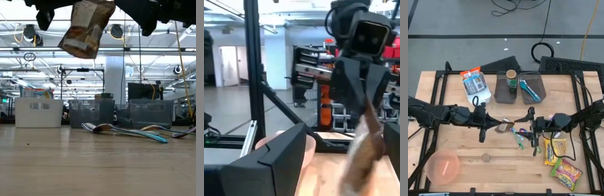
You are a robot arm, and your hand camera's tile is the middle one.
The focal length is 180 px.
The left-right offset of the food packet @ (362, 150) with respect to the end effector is 1.5 centimeters to the right.
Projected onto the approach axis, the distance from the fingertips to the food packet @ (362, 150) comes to 1.2 centimeters.
